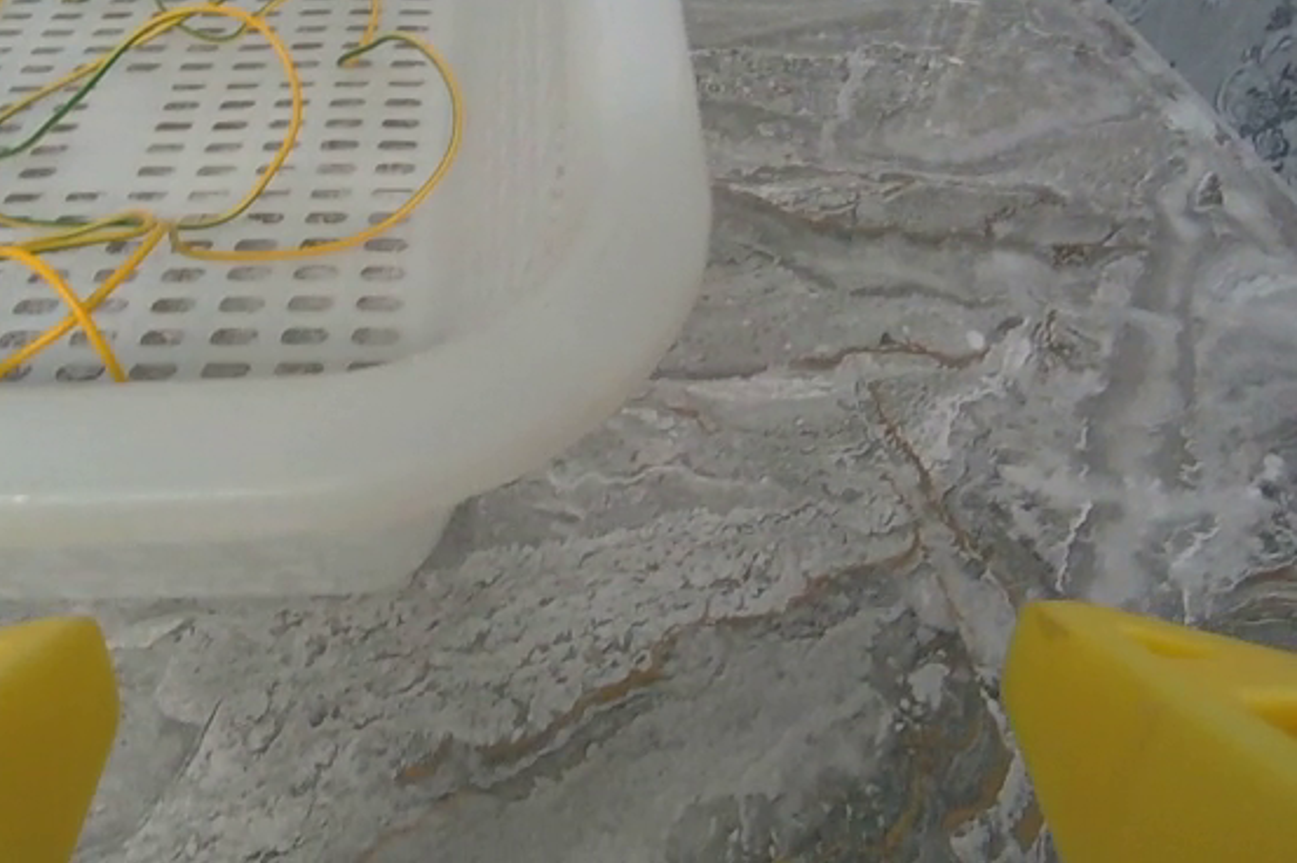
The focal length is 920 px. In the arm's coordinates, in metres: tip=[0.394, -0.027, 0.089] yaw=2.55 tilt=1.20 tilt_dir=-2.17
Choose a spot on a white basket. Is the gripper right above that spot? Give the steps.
White basket: at (256, 465)
Spot straight below the gripper: (560, 655)
Gap right in the image ≈ -0.024 m
Gap up in the image ≈ 0.002 m
Image right, in the arm's axes = (cos(yaw), sin(yaw)) = (cos(2.55), sin(2.55)) = (-0.830, 0.558)
Image up, in the arm's axes = (-sin(yaw), cos(yaw)) = (-0.558, -0.830)
Move = gap right · image right + gap up · image up = -0.024 · (-0.830, 0.558) + 0.002 · (-0.558, -0.830) = (0.019, -0.015) m
Target = tip + move = (0.394, -0.027) + (0.019, -0.015) = (0.413, -0.042) m
Distance to move = √(0.019² + (-0.015)²) = 0.024 m
Lined up (within 0.02 m)? 0.024 ≥ 0.02, so no
